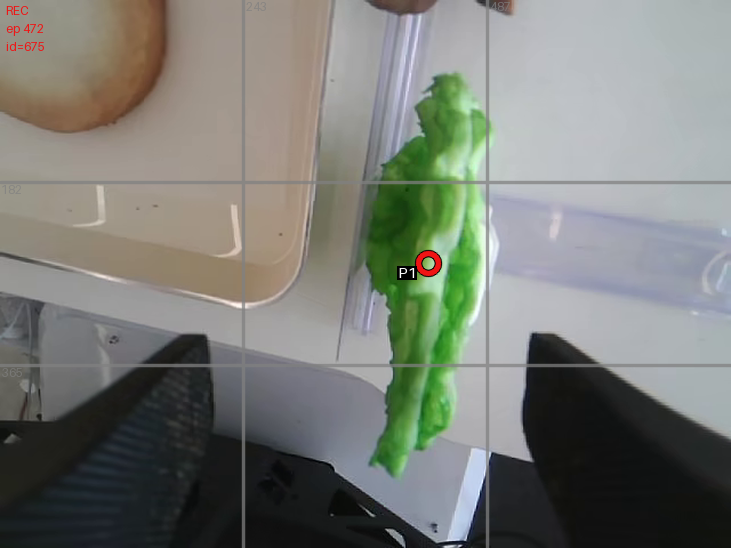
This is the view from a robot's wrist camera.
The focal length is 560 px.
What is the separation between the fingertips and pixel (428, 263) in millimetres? About 27 mm.
